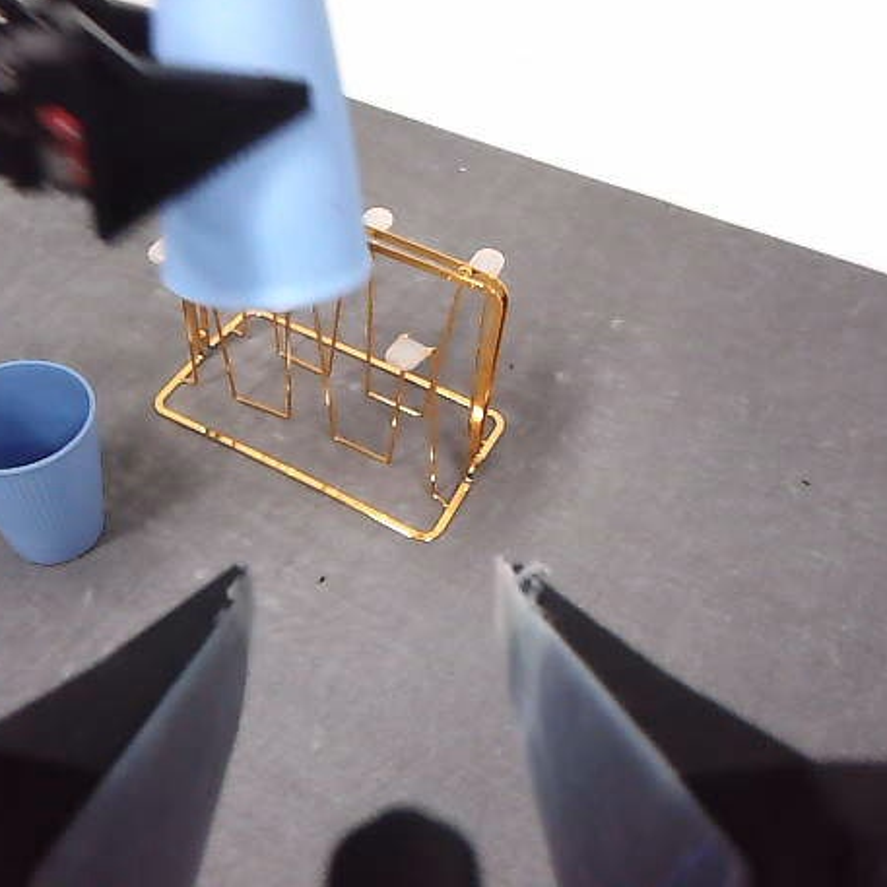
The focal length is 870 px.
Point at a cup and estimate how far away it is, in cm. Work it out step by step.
Pixel: (16, 435)
Opposite edges: (10, 362), (25, 557)
Span in the image = √((25 − 10)² + (557 − 362)²) = 196 px
Actual span ≈ 11.5 cm
Depth = focal length × actual span / span in the image = 870 × 11.5 / 196 = 51.0 cm
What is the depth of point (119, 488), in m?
0.571
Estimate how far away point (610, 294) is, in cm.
72.9
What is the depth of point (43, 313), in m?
0.671
